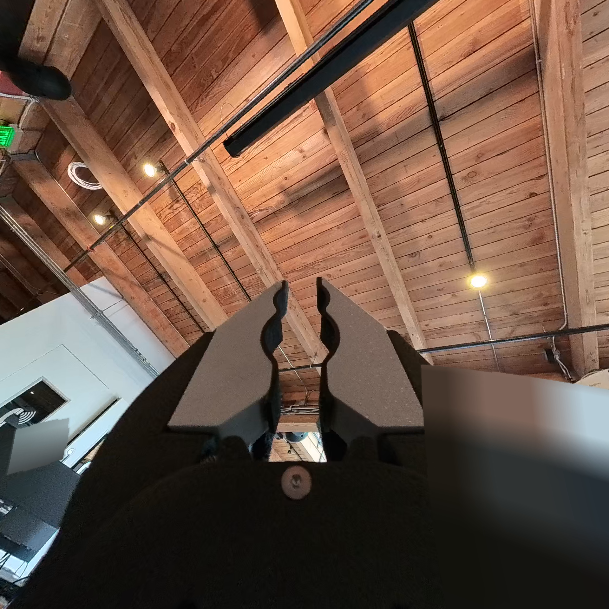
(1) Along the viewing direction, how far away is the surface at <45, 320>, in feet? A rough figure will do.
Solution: Approximately 12 ft
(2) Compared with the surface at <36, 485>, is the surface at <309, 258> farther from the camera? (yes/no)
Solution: Yes
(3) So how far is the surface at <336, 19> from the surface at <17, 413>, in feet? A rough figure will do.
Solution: Approximately 17 ft
